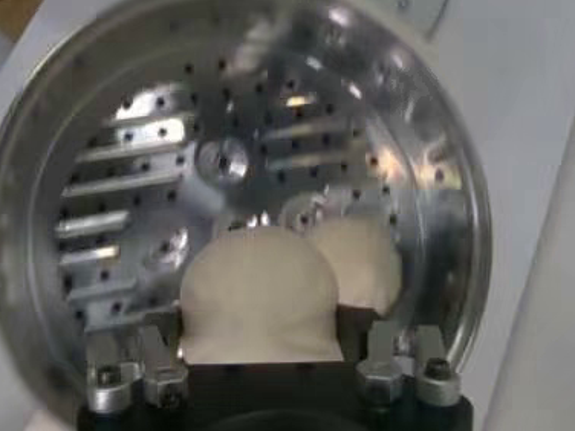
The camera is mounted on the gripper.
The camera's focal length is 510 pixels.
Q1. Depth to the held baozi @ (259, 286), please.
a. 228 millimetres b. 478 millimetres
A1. a. 228 millimetres

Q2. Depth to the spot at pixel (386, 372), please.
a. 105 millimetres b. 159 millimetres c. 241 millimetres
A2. b. 159 millimetres

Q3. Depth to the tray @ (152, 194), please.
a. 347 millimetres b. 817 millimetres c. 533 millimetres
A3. a. 347 millimetres

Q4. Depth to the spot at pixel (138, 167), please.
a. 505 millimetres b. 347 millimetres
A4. b. 347 millimetres

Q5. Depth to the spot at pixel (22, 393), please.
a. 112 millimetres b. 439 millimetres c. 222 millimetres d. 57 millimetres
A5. b. 439 millimetres

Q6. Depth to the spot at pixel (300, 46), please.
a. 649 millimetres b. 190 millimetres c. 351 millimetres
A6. c. 351 millimetres

